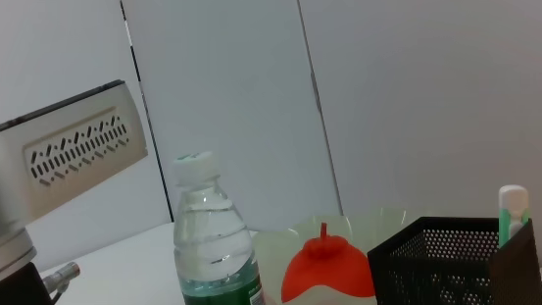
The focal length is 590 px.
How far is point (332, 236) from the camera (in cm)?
51.3
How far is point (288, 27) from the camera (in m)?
0.70
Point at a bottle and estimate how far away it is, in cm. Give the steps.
Pixel: (214, 254)
Edges: (177, 267), (252, 251)
Apparent size = √((252 − 177)² + (267 − 251)²) = 77 px
Real size ≈ 5.6 cm
Distance from the camera = focal length × real size ÷ apparent size = 590 × 5.6 ÷ 77 = 42.9 cm
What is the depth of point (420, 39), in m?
0.57
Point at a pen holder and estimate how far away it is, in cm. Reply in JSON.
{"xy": [458, 295], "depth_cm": 32.0}
